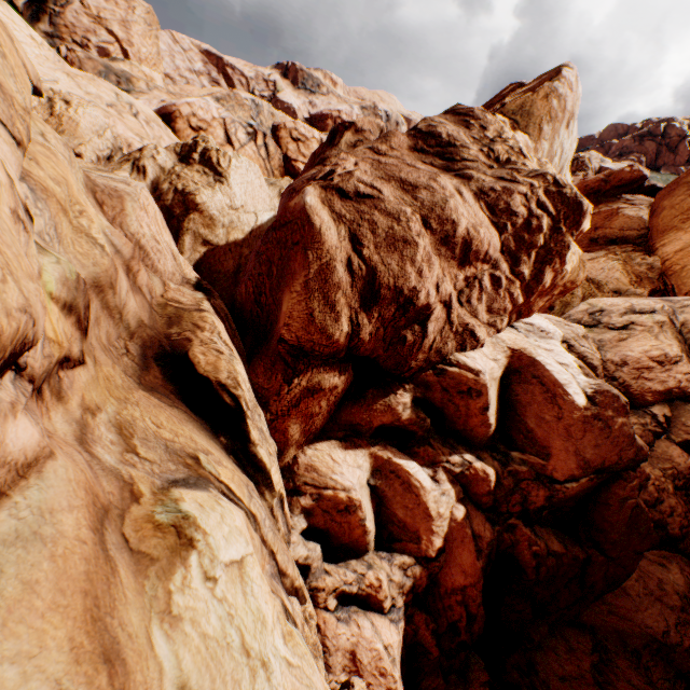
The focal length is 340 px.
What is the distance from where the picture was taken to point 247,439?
32.5 feet

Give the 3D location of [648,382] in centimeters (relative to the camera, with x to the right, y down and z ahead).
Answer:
(1714, 210, 1948)

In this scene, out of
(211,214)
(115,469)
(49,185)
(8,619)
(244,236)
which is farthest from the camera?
(244,236)

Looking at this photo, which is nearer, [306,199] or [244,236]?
[306,199]

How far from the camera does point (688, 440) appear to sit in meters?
19.6

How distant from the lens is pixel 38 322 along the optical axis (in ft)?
11.5

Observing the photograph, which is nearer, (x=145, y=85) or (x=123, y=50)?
(x=145, y=85)

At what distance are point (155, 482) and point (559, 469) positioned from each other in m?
12.9

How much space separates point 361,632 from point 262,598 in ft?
22.7

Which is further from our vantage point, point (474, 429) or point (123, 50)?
point (123, 50)

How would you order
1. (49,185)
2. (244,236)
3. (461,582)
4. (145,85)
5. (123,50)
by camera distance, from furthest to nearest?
(123,50), (145,85), (244,236), (461,582), (49,185)

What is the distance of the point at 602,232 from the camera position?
109 feet

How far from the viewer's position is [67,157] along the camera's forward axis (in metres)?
10.1

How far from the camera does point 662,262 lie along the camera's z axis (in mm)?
26719

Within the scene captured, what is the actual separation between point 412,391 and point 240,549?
9.27 m

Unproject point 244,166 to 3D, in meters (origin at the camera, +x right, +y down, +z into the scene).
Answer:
(-6.57, -11.62, 22.47)

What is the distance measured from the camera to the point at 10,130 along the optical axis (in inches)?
263

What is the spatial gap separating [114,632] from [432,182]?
52.4ft

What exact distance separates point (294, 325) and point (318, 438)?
499 cm

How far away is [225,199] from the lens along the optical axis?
21.2 meters

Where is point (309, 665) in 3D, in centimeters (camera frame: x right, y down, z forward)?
(-59, 544, 585)

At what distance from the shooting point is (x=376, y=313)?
41.0 feet

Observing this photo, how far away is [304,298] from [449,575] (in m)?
10.8
